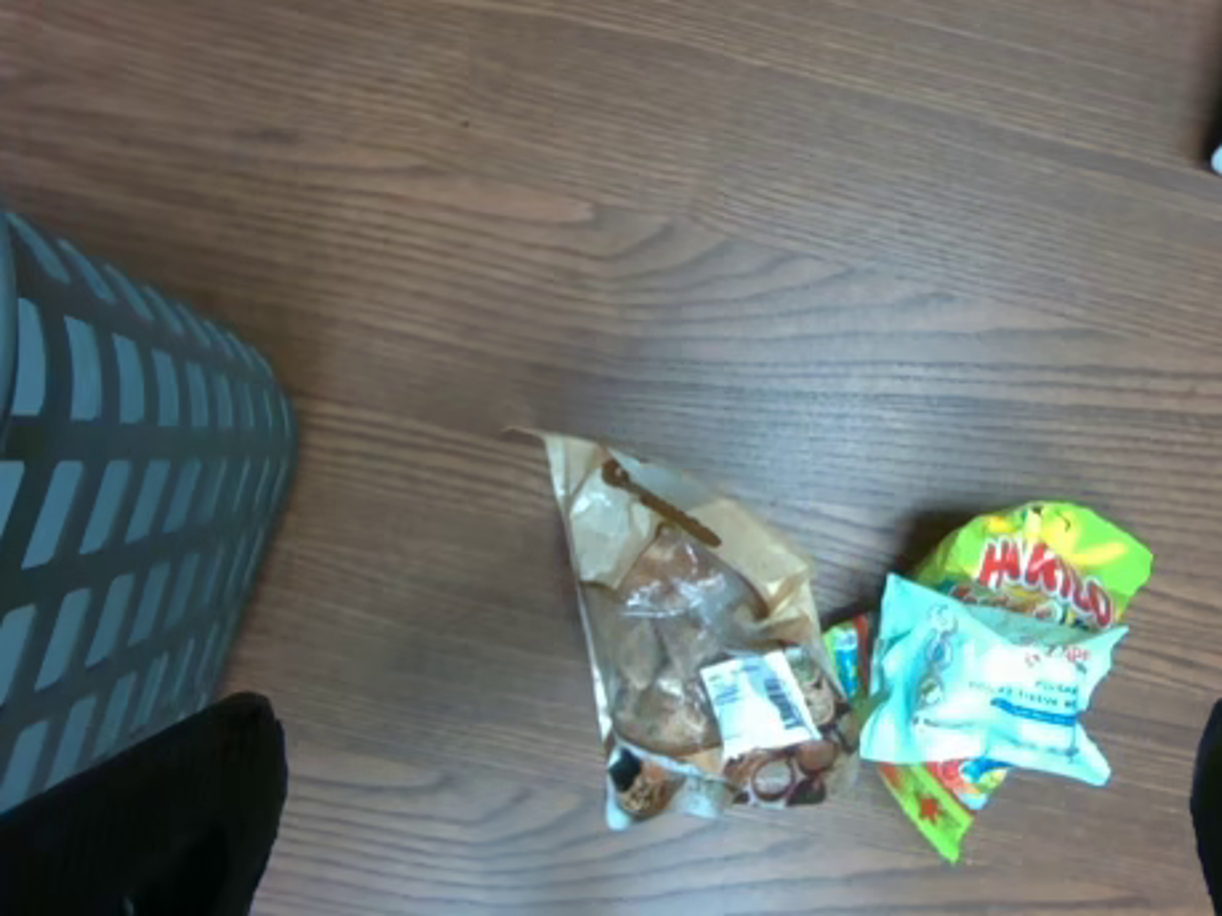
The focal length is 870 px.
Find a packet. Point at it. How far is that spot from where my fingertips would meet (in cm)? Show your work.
Where the fingertips would meet: at (720, 745), depth: about 9.5 cm
Packet: at (720, 704), depth: about 39.1 cm
Ahead = object depth - fingertip depth = 39.1 - 9.5 = 29.6 cm
Right of the fingertips: about -0.3 cm
Down from the fingertips: about 8.6 cm
Distance = sqrt(ahead^2 + right^2 + down^2) = sqrt(29.6^2 + (-0.3)^2 + 8.6^2) = 30.8 cm
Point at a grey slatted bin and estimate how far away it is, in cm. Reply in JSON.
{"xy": [81, 414], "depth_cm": 21.0}
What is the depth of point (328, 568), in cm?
41.2
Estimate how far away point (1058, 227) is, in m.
0.449
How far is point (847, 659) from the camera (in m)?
0.408
